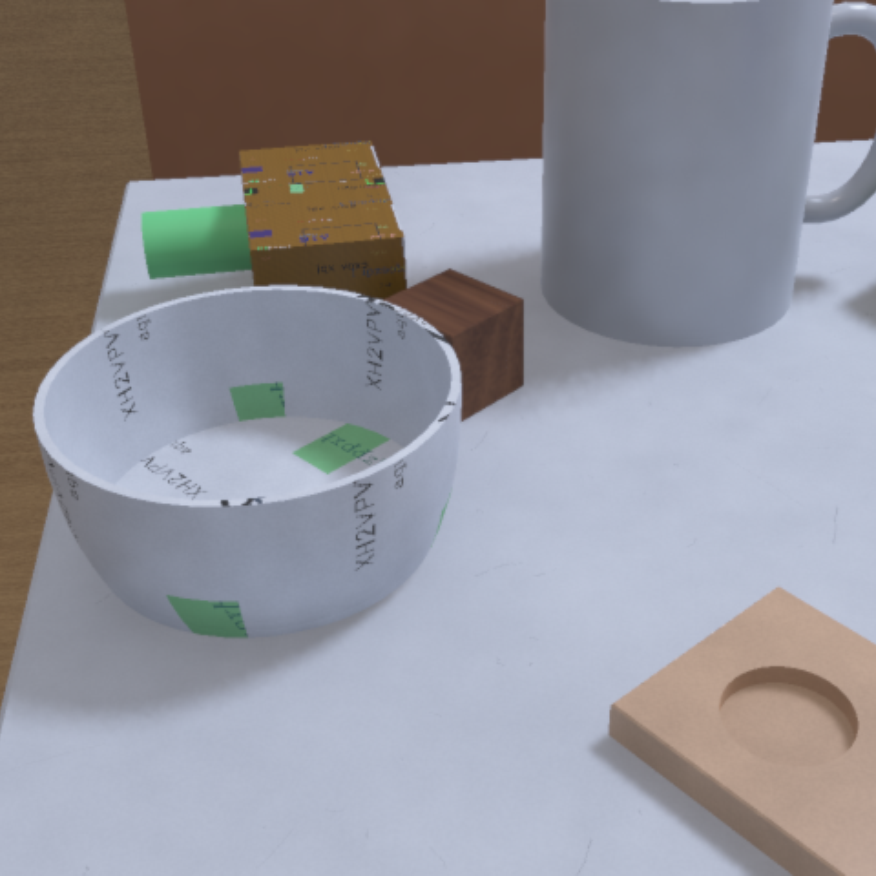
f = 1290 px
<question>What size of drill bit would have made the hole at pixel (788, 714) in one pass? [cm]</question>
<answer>approximately 2.9 cm</answer>
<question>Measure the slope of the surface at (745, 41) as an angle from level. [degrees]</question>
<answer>approximately 90 deg</answer>
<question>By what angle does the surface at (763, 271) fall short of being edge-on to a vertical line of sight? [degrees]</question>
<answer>approximately 0 deg</answer>
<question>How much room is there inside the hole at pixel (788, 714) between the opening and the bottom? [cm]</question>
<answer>approximately 0.5 cm</answer>
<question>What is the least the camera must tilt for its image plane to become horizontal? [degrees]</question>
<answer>approximately 56 deg</answer>
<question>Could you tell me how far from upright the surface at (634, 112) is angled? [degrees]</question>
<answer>approximately 0 deg</answer>
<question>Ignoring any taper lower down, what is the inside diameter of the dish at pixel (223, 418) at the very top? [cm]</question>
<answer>approximately 9.9 cm</answer>
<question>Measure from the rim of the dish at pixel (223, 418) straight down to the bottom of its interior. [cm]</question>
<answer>approximately 3.9 cm</answer>
